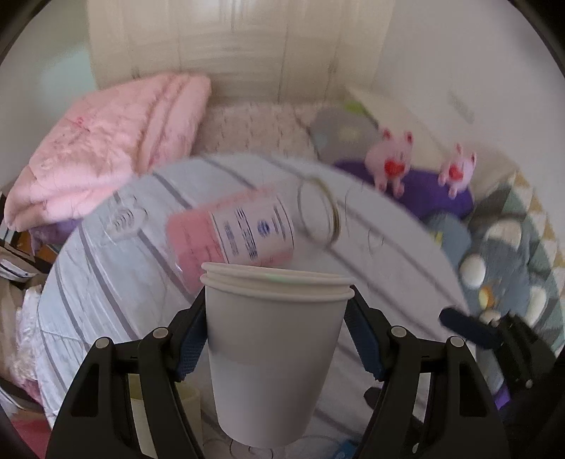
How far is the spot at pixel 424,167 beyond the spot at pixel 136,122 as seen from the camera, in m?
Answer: 0.134
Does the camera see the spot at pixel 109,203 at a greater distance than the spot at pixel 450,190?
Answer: no
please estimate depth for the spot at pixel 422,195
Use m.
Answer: 0.511
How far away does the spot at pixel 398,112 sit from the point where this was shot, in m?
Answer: 1.055
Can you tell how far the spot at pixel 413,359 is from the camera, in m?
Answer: 0.057
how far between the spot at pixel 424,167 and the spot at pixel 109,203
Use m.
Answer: 1.008
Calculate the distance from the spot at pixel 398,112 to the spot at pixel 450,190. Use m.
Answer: 0.849
